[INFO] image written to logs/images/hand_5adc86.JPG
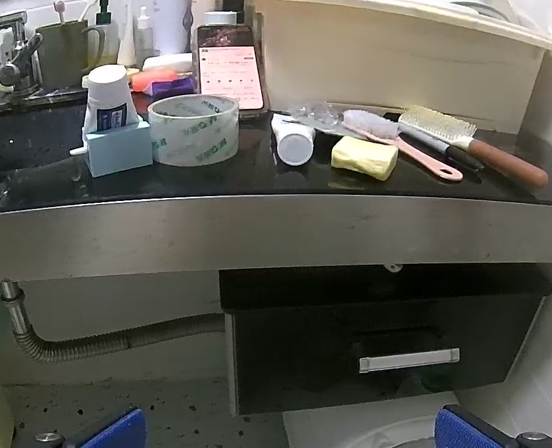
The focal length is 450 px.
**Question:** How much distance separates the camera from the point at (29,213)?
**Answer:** About 31 cm.

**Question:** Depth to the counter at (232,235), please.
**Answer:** About 35 cm.

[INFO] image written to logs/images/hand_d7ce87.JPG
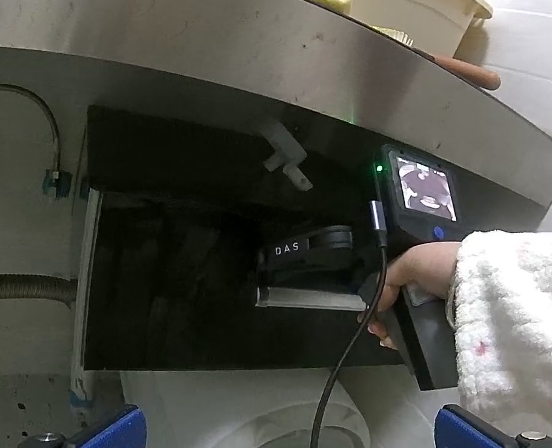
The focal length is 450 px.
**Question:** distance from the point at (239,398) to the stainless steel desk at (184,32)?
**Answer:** About 44 cm.

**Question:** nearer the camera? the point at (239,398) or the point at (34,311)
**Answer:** The point at (239,398).

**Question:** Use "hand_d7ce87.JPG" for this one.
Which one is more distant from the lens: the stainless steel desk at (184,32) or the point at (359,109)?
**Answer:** The point at (359,109).

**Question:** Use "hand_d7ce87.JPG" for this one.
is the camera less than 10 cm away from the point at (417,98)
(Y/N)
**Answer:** N.

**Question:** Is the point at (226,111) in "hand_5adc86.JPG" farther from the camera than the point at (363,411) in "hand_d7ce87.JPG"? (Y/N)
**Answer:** N.

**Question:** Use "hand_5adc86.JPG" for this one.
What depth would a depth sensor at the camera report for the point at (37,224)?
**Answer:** About 32 cm.

